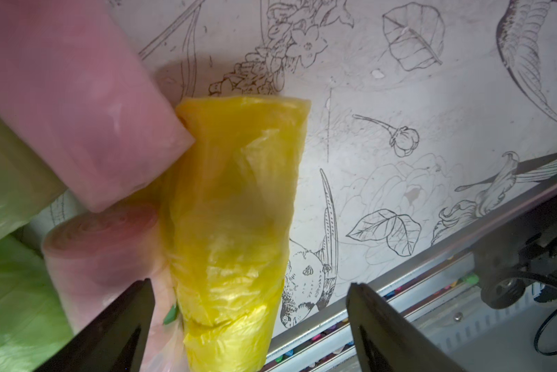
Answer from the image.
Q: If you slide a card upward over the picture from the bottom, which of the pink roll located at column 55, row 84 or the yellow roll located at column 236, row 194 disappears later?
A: the pink roll
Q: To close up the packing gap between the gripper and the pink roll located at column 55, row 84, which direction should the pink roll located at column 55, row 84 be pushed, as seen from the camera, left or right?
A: right
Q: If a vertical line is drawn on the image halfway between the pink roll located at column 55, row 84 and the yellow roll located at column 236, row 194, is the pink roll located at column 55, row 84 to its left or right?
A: left
